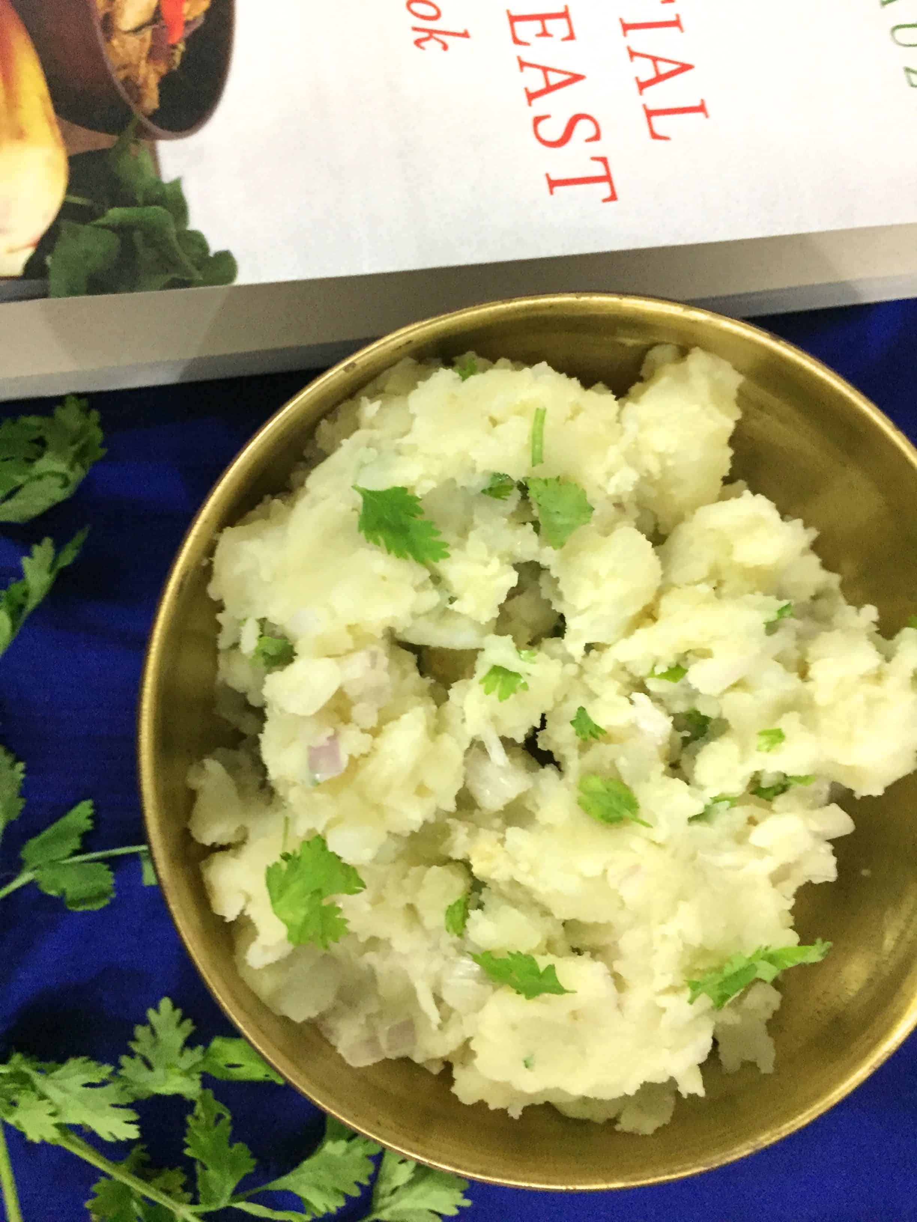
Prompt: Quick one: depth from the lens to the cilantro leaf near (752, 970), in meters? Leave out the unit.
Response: 0.224

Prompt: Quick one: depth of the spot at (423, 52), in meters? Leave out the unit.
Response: 0.241

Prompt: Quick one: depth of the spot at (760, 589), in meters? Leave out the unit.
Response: 0.236

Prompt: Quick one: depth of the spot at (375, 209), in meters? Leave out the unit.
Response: 0.241

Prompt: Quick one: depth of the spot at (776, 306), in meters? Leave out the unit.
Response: 0.282

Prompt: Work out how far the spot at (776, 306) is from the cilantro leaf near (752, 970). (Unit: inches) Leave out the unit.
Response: 5.6

